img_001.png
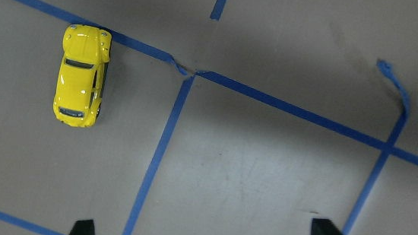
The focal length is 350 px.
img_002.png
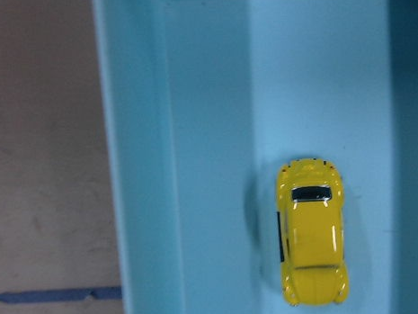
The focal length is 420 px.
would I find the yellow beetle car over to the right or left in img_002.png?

right

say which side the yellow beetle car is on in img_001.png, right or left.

left

